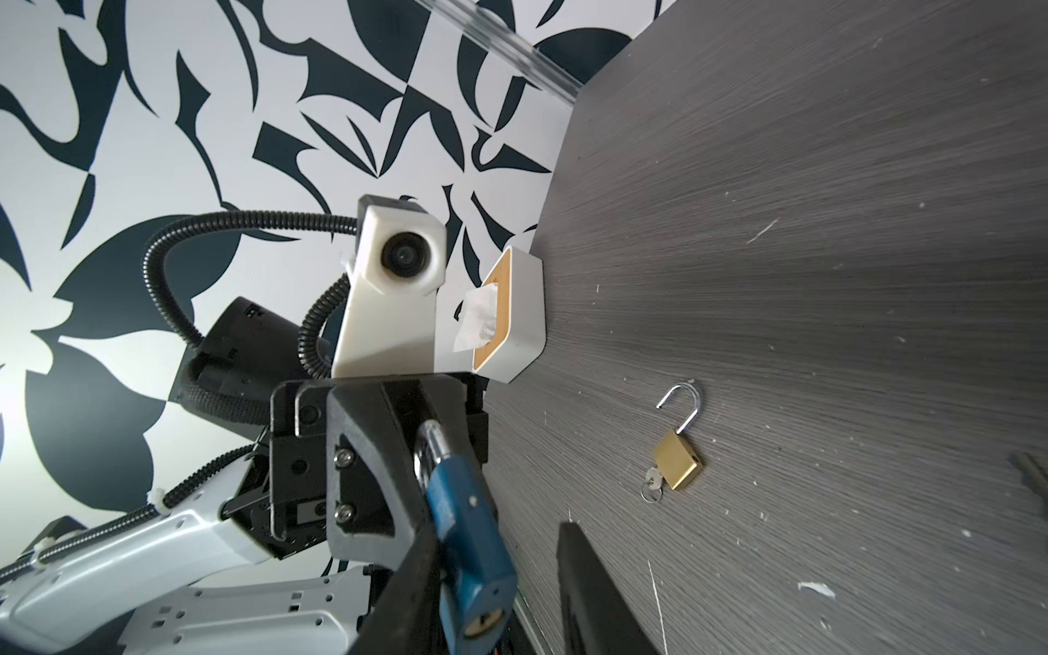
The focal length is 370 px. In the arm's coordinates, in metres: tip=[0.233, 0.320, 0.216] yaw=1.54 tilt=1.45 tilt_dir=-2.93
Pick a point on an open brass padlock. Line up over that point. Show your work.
Open brass padlock: pixel (677, 459)
Going straight down, the gripper lands at: (905, 625)
Offset right in the picture: about -0.066 m
Offset up in the picture: about 0.103 m
Picture right, in the arm's axes = (cos(yaw), sin(yaw)) = (cos(1.54), sin(1.54)) = (0.031, 1.000)
Picture up, in the arm's axes = (-sin(yaw), cos(yaw)) = (-1.000, 0.031)
Move = offset right * picture right + offset up * picture up = -0.066 * (0.031, 1.000) + 0.103 * (-1.000, 0.031) = (-0.105, -0.063) m
Goal = tip + move = (0.233, 0.320) + (-0.105, -0.063) = (0.128, 0.257) m
Length of the move = sqrt((-0.105)^2 + (-0.063)^2) = 0.122 m
Lined up to begin with (within 0.02 m)? 0.122 >= 0.02, so no
